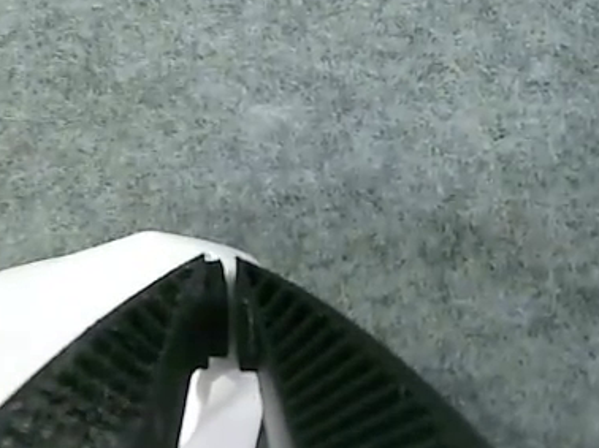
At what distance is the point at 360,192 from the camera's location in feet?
0.54

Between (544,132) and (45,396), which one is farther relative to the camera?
(544,132)

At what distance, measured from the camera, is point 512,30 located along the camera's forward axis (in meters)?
0.17

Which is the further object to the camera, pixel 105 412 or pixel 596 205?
pixel 596 205

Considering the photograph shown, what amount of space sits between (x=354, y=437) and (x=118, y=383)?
0.03 m

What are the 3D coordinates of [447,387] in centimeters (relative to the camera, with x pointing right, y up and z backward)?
(3.1, -3.4, -15.5)

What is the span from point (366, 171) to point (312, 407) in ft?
0.26

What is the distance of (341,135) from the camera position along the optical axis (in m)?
0.17

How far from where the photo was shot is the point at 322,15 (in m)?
0.18

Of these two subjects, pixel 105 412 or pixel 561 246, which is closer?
pixel 105 412

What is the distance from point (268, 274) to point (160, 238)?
2.9 cm

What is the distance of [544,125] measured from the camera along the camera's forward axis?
0.17 m

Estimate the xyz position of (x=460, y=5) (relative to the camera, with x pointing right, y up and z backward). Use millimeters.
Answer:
(39, 53, -174)

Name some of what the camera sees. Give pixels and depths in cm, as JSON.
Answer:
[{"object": "grey felt-like table", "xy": [490, 84], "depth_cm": 16.8}]

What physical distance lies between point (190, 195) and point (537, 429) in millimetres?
89

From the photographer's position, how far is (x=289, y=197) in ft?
0.55

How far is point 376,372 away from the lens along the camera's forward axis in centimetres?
10.5

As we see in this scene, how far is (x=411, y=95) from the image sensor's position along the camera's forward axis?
0.17m
